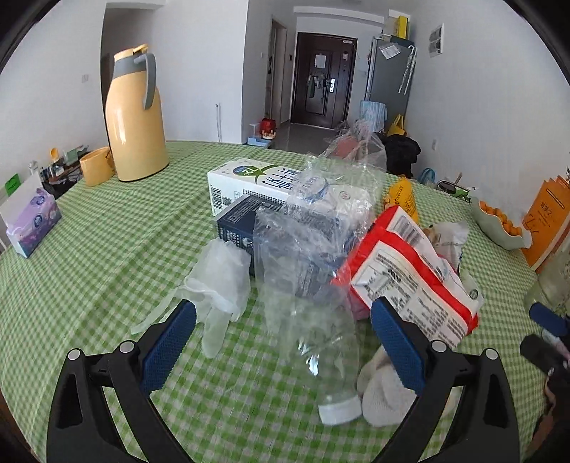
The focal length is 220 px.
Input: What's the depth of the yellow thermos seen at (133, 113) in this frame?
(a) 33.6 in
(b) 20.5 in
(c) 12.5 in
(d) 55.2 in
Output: c
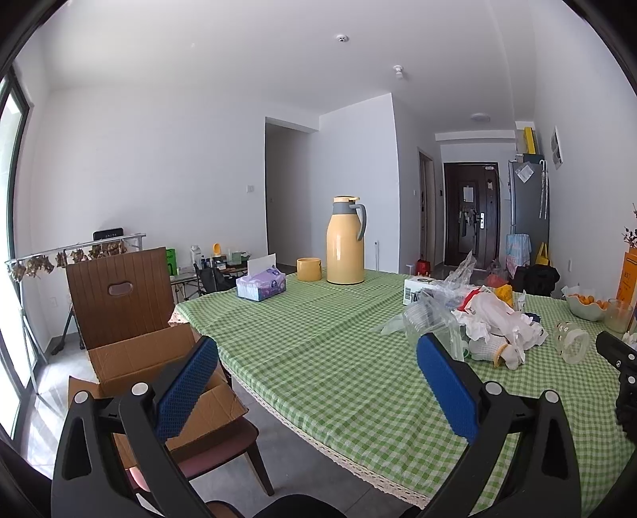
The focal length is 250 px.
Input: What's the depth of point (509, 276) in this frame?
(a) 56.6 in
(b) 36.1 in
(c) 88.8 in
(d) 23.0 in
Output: c
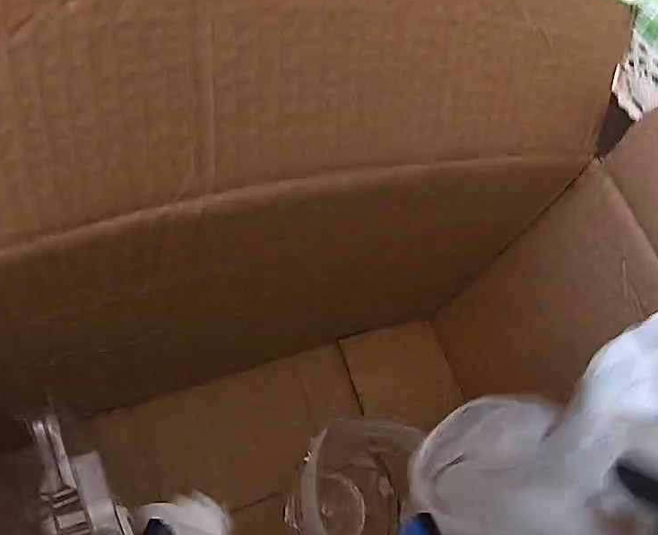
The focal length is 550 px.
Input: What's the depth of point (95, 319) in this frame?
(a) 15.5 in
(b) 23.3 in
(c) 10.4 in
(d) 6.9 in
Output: d
